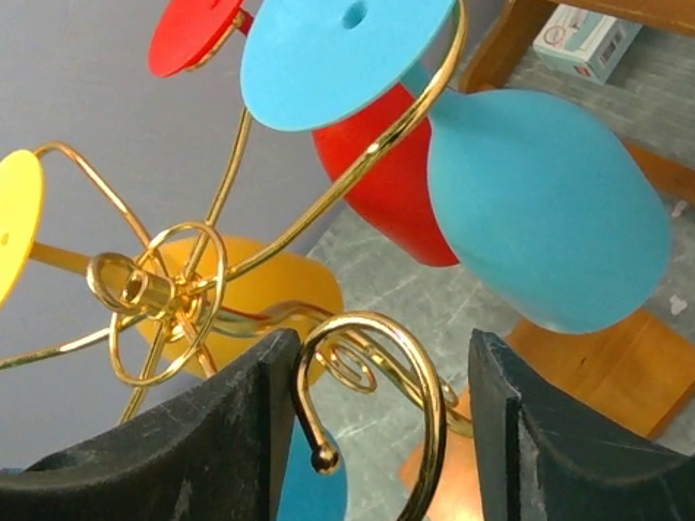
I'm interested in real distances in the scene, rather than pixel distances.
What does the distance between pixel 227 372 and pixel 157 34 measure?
20.1cm

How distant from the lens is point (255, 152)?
0.595 m

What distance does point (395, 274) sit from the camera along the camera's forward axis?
578 millimetres

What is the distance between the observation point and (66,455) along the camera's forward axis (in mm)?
79

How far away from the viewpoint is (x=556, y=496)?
0.063 m

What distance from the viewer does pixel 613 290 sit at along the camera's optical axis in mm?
232

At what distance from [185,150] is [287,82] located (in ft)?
1.365

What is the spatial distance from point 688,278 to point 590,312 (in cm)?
21.8

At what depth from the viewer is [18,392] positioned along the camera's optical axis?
2.079 ft

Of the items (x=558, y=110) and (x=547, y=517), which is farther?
(x=558, y=110)

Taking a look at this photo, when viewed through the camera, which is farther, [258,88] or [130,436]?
[258,88]

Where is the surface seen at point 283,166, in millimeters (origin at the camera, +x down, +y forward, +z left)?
(-90, 615, 60)

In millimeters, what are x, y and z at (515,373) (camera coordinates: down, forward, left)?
(19, 106, -29)

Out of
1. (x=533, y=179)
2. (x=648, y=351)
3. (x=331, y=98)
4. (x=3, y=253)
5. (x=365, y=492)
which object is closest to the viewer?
(x=331, y=98)

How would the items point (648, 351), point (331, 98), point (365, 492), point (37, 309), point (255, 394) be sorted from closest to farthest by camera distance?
1. point (255, 394)
2. point (331, 98)
3. point (648, 351)
4. point (365, 492)
5. point (37, 309)

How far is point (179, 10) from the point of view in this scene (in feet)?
0.875

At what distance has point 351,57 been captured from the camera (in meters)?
0.157

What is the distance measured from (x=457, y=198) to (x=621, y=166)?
2.47 inches

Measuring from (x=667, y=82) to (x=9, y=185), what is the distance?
437mm

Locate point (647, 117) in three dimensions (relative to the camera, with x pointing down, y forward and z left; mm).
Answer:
(-109, 462, -228)

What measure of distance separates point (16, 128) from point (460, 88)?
35.4cm

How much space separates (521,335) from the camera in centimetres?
45.5

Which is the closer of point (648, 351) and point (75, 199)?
point (648, 351)
